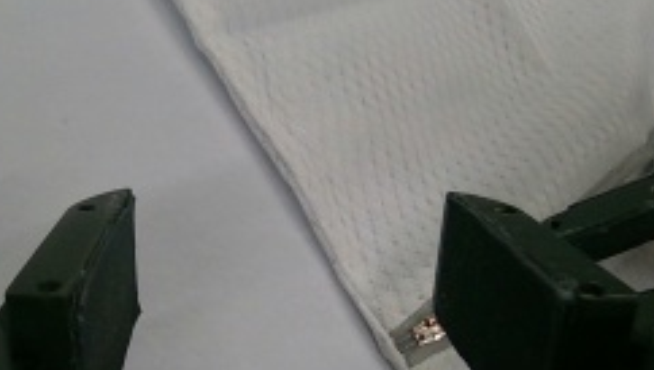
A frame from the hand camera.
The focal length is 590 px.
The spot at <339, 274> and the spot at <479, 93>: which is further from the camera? The spot at <479, 93>.
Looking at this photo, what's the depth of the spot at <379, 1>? Approximately 0.240 m.
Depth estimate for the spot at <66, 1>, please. Approximately 0.174 m.
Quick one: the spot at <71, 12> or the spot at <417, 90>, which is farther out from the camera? The spot at <417, 90>.
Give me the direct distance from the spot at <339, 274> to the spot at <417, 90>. Approximately 0.086 m.
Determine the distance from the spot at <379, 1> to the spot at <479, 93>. Approximately 0.053 m.
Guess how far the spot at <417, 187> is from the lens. Approximately 0.205 m.
